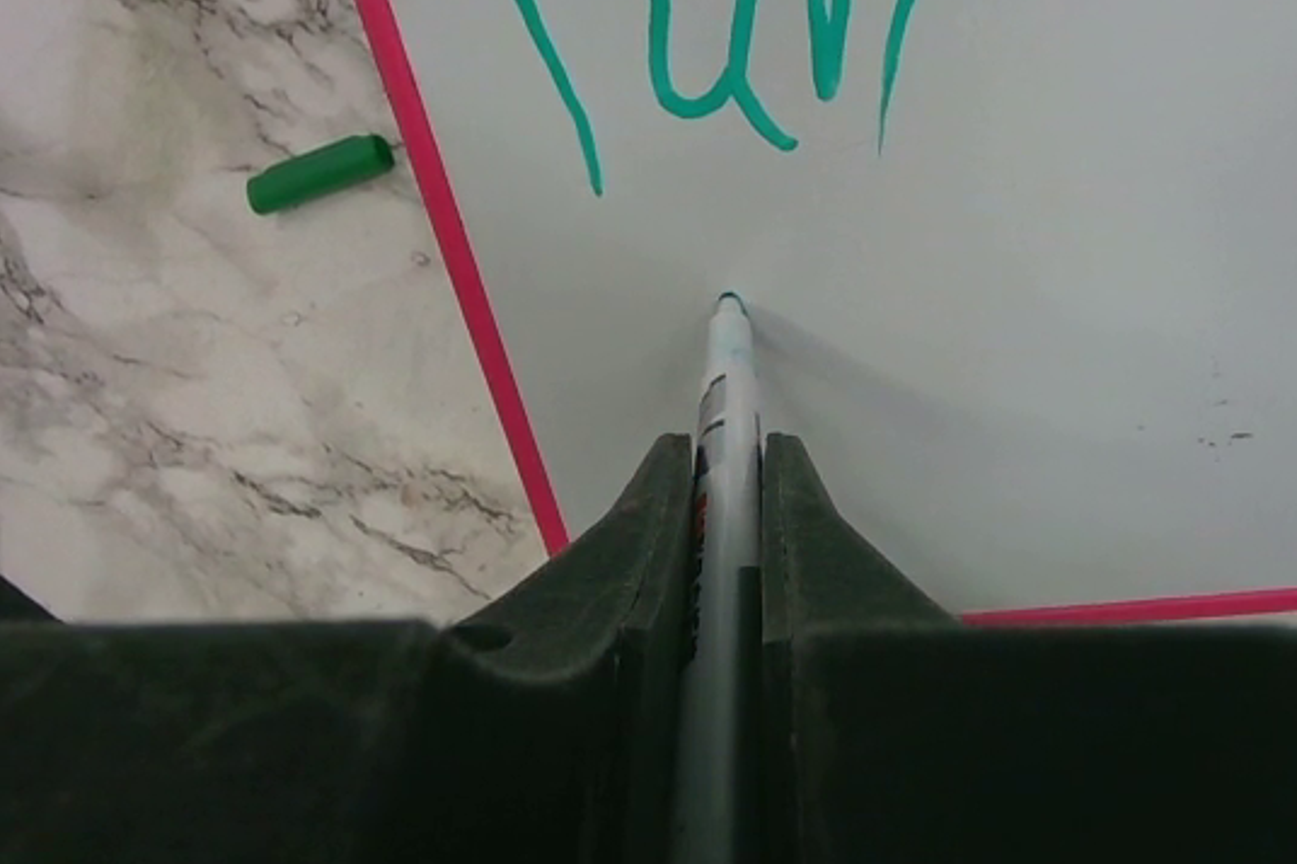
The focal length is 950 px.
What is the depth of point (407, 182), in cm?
27.8
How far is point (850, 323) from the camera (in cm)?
18.5
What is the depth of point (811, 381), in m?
0.192
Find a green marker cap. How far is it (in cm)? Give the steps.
Location: (352, 160)
Edges: (247, 200), (388, 147)
Size in the image = sqrt((388 - 247)^2 + (200 - 147)^2) = 151 px
Real size ≈ 4.4 cm
Distance from the camera = focal length * real size / size in the image = 950 * 4.4 / 151 = 27.7 cm
